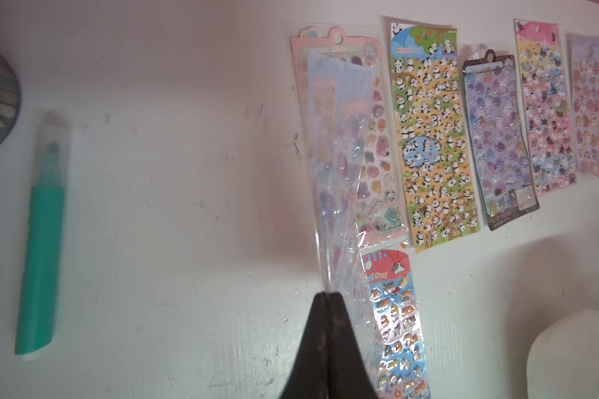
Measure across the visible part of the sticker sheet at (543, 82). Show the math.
True size ~ 21.8 cm
Edges: (536, 22), (557, 189)
Size in the image = sqrt((557 - 536)**2 + (189 - 22)**2) = 168 px
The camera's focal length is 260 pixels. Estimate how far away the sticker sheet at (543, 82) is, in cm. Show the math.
Distance = focal length * true size / size in the image = 260 * 21.8 / 168 = 33.7 cm
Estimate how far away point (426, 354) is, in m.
0.275
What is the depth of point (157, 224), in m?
0.191
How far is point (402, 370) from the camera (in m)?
0.263
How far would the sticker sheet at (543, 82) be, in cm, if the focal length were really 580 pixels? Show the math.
Distance = focal length * true size / size in the image = 580 * 21.8 / 168 = 75.3 cm
